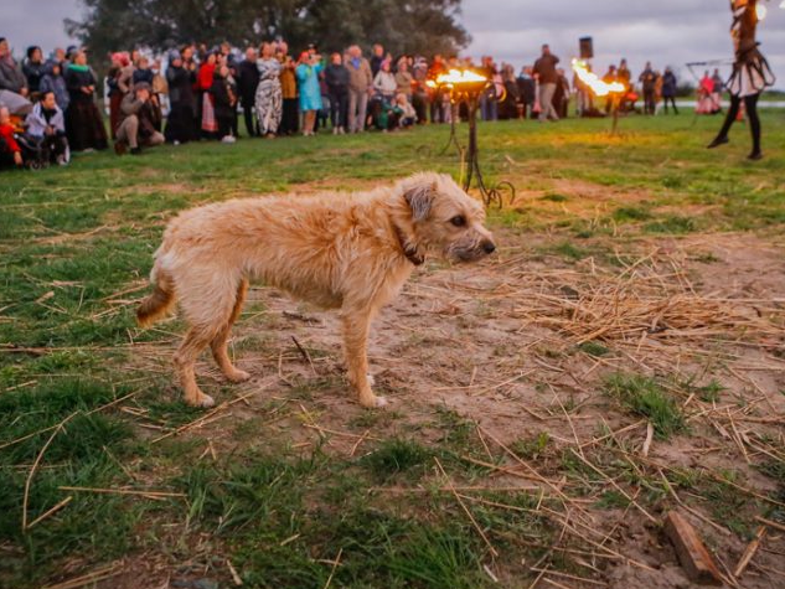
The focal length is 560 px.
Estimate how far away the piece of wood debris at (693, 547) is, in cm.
242.4
